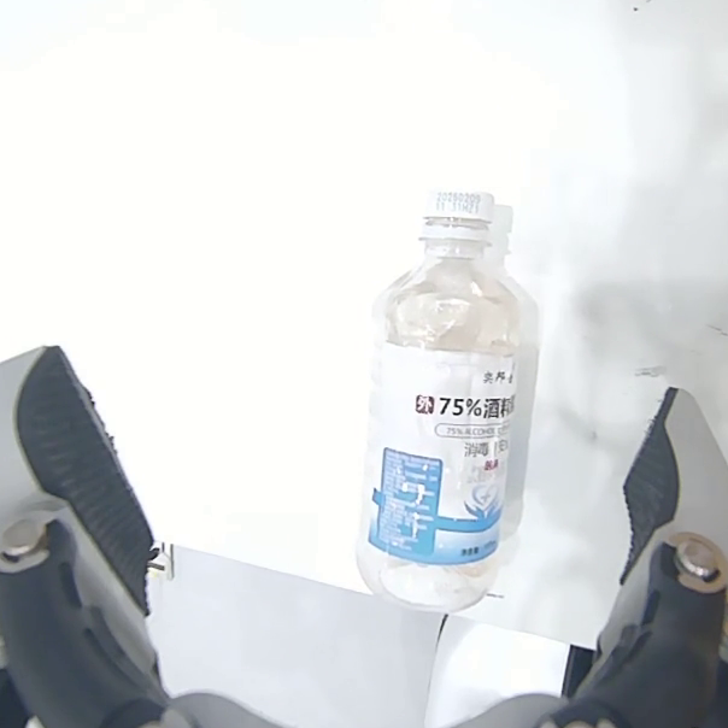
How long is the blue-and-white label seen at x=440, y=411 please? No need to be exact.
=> Somewhere around 9 centimeters.
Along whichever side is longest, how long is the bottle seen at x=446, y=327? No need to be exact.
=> Maybe 18 centimeters.
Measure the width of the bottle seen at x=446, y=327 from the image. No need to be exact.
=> Approximately 6 centimeters.
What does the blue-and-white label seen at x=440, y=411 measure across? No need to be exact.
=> Roughly 6 centimeters.
